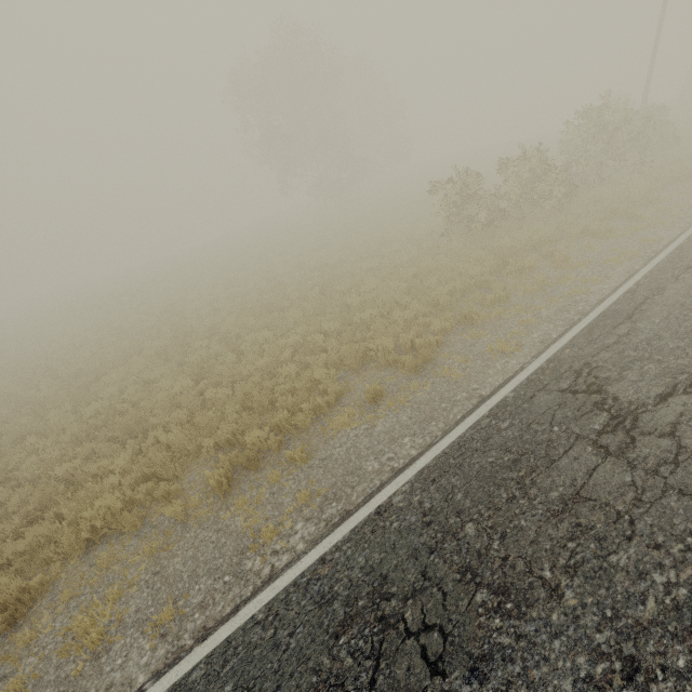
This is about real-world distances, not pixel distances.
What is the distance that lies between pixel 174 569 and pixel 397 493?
11.6 feet

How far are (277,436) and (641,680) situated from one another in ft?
18.2

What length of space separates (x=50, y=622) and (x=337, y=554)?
175 inches

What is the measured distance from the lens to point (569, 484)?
4.29 metres

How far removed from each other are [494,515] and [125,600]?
17.4 ft

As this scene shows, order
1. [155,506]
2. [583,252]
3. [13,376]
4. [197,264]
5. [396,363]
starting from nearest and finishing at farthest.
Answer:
[155,506] < [396,363] < [583,252] < [13,376] < [197,264]

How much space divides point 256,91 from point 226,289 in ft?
66.6

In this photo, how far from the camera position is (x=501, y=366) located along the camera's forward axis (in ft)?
23.0

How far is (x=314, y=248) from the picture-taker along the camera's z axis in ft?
68.1

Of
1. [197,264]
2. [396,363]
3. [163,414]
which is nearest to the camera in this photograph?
[396,363]

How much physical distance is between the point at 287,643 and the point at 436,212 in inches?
566

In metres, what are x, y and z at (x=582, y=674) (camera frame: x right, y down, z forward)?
(1.97, 2.73, 2.88)

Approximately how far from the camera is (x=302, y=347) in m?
10.6

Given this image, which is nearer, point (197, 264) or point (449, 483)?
point (449, 483)

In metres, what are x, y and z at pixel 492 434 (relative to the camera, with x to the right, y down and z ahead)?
(2.28, 1.37, 5.38)

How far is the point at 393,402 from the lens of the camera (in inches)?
272

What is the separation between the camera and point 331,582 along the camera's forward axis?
4184mm

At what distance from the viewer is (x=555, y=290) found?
9.00 meters

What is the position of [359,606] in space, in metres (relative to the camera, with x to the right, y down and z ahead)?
(0.15, 2.89, 3.85)

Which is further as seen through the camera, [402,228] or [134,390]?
[402,228]

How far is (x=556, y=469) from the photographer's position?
4.52 m

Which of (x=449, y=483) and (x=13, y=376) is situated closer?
(x=449, y=483)
